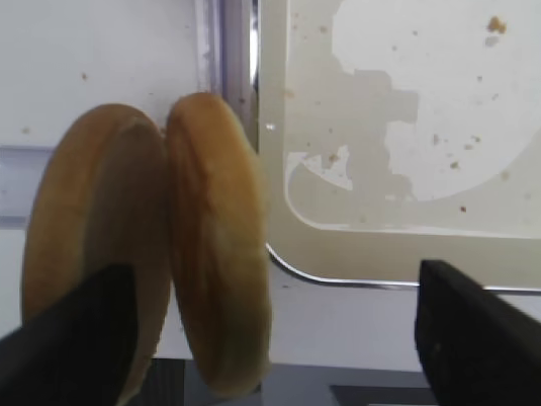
How far does the tray located at [435, 156] sit to either side of the jaws?
[A] right 2.4 inches [B] left 2.4 inches
A
Along the gripper frame's vertical axis, how far is the tray located at [435, 156] from where the gripper points?
Up 0.4 inches.
